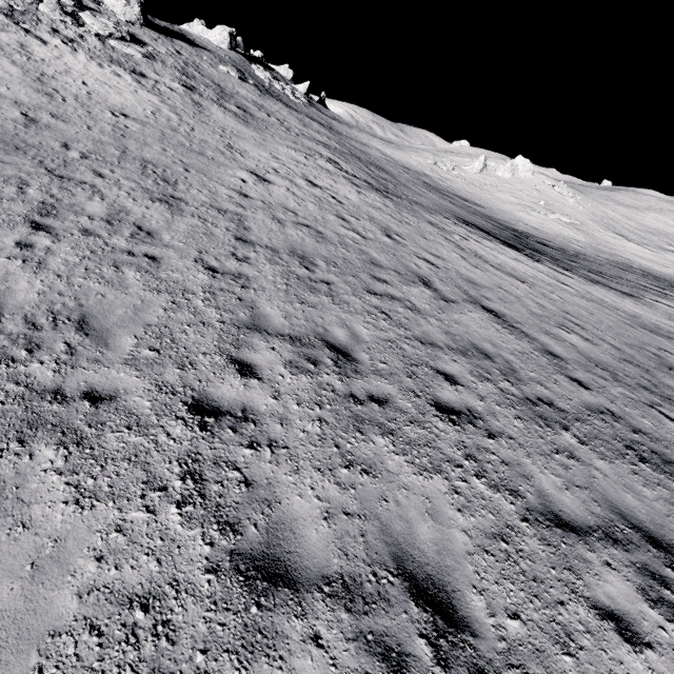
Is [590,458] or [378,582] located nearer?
[378,582]

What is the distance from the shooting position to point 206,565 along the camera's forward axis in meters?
3.29

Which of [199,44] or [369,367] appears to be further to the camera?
[199,44]

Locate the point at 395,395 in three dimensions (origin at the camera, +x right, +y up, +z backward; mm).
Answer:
(1058, -1058, -6098)

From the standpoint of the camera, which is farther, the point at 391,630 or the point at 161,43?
the point at 161,43

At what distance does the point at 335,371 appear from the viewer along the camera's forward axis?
616 centimetres

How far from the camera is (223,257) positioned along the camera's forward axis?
8430 millimetres

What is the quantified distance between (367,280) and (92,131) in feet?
40.6

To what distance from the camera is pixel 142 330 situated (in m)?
5.61

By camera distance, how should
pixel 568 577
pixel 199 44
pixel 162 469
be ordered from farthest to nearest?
pixel 199 44
pixel 568 577
pixel 162 469

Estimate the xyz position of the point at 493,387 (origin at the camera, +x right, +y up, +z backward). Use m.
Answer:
(3.35, -1.07, -7.23)

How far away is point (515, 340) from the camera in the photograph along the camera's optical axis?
948 centimetres

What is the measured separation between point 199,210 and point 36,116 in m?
8.18

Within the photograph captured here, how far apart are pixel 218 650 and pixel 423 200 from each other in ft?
83.9

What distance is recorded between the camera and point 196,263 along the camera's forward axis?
7.81 metres

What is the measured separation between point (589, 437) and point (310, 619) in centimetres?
644

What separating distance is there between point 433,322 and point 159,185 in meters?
9.67

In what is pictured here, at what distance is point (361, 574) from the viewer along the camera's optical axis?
360 centimetres

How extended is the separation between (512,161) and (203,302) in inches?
2232

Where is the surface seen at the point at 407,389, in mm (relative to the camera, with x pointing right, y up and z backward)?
(1317, -980, -6336)

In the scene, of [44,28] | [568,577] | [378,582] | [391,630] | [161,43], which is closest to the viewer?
[391,630]

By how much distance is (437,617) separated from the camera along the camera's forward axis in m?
3.47

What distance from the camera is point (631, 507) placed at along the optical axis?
552cm
